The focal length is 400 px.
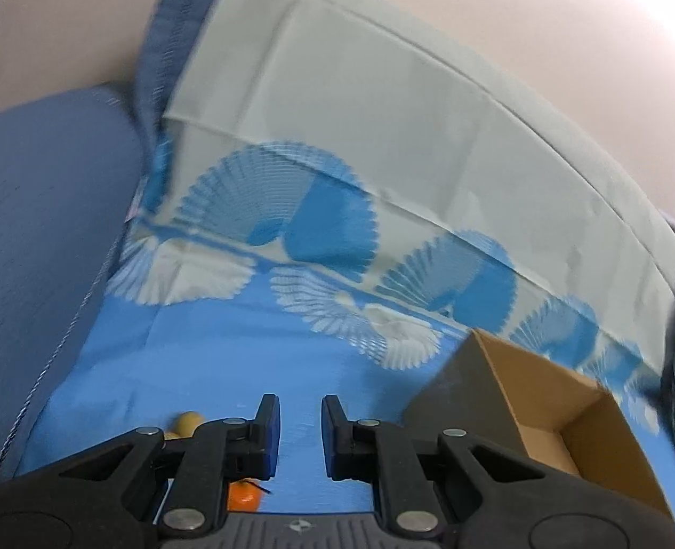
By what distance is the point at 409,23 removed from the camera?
0.470m

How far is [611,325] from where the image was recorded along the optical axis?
76.0cm

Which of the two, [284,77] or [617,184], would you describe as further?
[617,184]

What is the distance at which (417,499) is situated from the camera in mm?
65

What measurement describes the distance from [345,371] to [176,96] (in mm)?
395

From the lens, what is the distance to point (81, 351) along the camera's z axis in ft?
1.001

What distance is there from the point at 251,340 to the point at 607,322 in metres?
0.794

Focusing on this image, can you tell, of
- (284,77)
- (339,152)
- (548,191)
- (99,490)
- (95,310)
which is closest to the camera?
(99,490)

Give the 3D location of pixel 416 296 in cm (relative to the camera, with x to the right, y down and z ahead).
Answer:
(12.3, 3.3, 61.2)

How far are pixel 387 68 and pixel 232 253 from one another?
330 mm

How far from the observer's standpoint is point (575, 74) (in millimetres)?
657

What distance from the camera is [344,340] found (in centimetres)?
47.8

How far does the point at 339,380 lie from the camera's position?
0.430 m

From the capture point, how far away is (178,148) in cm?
44.5

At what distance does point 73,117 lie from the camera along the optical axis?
0.320 meters

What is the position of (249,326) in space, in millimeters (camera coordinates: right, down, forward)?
(-96, 56, 427)

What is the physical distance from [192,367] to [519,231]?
0.545m

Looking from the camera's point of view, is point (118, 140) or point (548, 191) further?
point (548, 191)

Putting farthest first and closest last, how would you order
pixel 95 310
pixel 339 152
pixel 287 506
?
pixel 339 152, pixel 95 310, pixel 287 506

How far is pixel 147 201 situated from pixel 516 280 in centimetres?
59.8

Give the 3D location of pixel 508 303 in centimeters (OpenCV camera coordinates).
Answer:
(31.0, 4.6, 66.7)

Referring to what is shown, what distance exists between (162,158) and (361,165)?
0.849 ft

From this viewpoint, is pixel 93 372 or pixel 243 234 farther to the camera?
pixel 243 234
